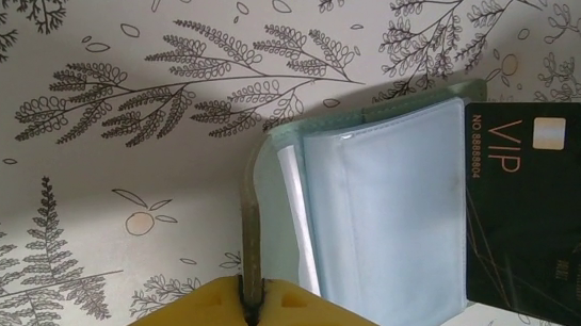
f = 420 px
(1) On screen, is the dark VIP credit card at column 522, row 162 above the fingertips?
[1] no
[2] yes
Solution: 2
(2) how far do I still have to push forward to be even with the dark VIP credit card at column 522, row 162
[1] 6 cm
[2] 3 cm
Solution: 1
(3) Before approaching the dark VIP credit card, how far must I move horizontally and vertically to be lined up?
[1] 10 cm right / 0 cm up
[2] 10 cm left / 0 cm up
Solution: 1
